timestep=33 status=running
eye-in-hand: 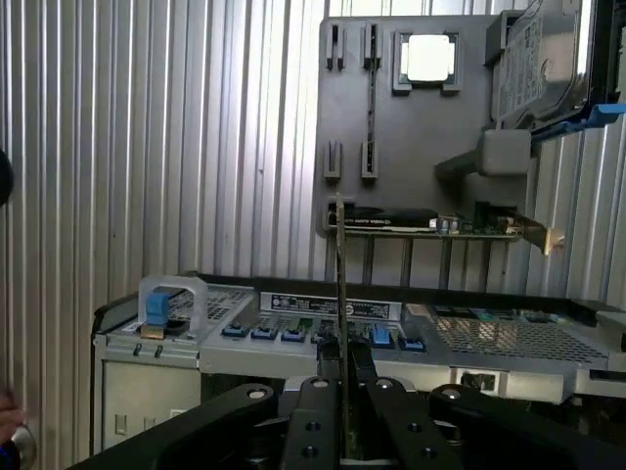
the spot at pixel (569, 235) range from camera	380 millimetres
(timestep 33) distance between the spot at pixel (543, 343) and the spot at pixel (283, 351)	192 millimetres
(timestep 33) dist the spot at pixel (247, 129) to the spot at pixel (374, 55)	142 millimetres
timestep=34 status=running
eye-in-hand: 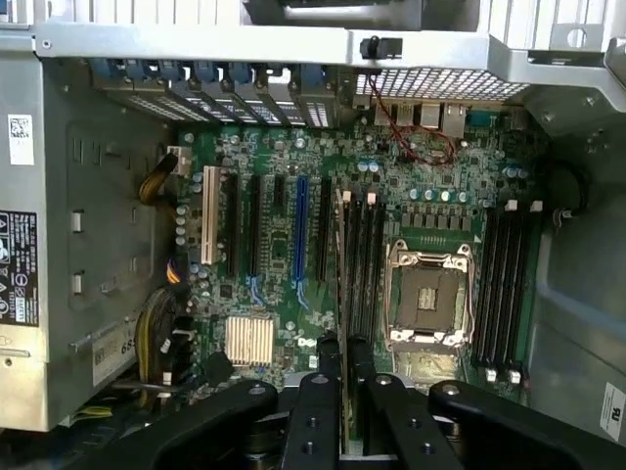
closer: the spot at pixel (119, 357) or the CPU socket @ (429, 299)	the spot at pixel (119, 357)
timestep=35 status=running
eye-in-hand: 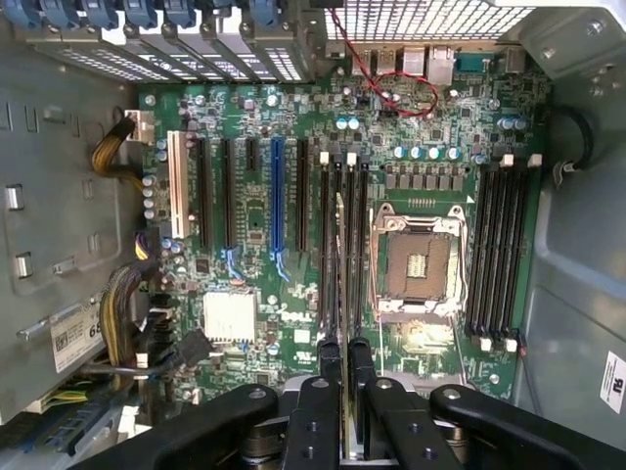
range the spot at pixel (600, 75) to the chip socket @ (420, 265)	171 millimetres
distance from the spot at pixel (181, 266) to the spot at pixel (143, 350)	75 millimetres
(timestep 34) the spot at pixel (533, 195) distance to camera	326 millimetres
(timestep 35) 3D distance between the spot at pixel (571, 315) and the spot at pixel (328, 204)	188 millimetres
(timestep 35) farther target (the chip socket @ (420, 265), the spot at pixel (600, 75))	the chip socket @ (420, 265)
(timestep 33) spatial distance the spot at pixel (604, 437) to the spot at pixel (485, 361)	222 millimetres
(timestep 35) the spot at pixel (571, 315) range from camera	255 millimetres
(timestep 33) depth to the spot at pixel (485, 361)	239 millimetres
